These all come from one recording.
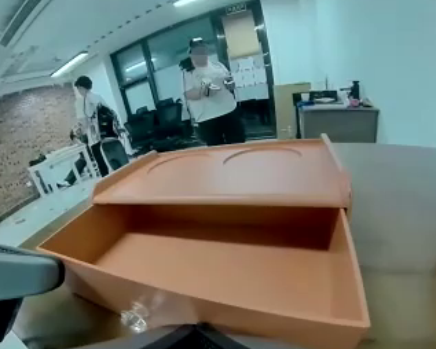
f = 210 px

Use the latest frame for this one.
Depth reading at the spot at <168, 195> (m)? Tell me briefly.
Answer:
About 0.18 metres from the camera.
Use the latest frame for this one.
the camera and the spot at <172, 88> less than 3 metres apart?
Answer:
no
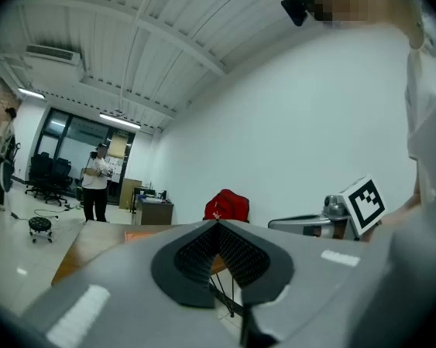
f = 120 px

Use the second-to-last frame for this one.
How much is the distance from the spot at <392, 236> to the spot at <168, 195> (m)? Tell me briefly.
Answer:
Looks like 0.24 metres.
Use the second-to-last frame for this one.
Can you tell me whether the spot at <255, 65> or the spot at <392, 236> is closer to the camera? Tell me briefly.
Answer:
The spot at <392, 236> is the nearer one.
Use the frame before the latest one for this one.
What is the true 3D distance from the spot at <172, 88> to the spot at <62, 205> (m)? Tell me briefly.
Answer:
It comes to 3.14 metres.
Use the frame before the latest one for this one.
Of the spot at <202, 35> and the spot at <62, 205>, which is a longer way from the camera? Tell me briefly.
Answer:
I think the spot at <202, 35>.
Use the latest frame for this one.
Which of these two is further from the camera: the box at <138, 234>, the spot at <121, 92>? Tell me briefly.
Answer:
The spot at <121, 92>, I'd say.
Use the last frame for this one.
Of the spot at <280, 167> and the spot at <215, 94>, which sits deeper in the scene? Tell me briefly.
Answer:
I think the spot at <215, 94>.
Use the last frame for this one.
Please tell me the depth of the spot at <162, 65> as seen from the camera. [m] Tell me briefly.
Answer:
Its depth is about 1.39 metres.
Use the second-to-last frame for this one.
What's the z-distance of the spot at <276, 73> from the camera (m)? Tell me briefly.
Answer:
It's roughly 3.45 metres from the lens.
